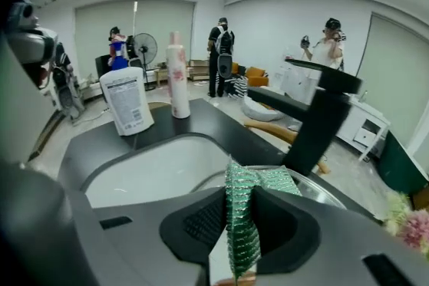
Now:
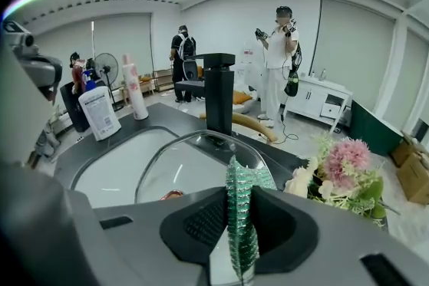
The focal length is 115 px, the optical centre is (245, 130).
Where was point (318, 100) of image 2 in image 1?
[354, 123]
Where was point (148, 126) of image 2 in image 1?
[189, 131]
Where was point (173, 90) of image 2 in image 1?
[206, 81]
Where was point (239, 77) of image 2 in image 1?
[275, 81]
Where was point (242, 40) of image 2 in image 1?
[285, 44]
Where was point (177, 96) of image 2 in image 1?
[210, 89]
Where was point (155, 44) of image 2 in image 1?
[196, 34]
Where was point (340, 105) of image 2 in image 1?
[375, 133]
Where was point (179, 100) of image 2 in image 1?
[212, 94]
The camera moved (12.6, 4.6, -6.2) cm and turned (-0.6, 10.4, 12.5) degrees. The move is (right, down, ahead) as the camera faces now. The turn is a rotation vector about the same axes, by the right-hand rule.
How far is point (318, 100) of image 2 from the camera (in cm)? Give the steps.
In image 1: (354, 123)
Lens distortion: too large to triangulate
Estimated depth ≈ 173.1 cm
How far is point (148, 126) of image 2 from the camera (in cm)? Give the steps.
In image 1: (189, 131)
Lens distortion: too large to triangulate
Estimated depth ≈ 29.5 cm
